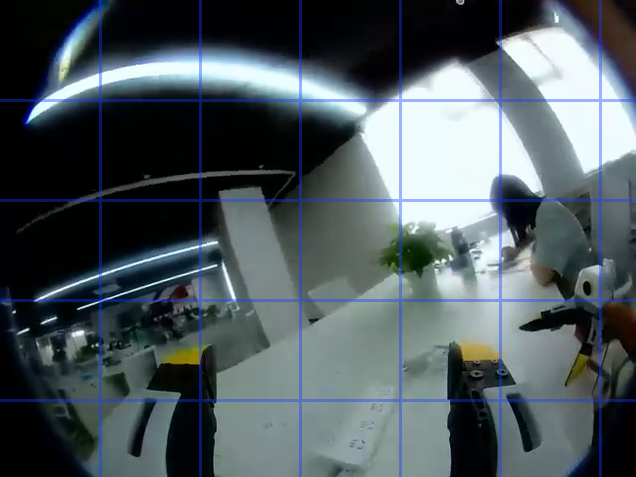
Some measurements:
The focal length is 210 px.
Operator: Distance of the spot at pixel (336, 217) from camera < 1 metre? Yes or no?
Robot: No
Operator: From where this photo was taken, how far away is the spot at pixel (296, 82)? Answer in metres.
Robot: 1.64 metres
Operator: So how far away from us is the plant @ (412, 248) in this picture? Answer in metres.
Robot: 0.89 metres
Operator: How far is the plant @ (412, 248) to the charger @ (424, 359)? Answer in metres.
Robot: 0.58 metres
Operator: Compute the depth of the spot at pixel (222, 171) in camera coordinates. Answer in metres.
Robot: 2.59 metres
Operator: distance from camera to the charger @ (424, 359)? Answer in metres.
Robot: 0.39 metres
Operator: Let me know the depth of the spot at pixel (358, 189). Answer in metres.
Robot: 2.59 metres
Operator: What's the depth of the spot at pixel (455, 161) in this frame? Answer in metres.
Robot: 1.78 metres
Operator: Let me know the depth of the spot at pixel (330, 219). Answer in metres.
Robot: 2.99 metres
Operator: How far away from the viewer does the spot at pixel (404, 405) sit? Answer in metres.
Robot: 0.29 metres
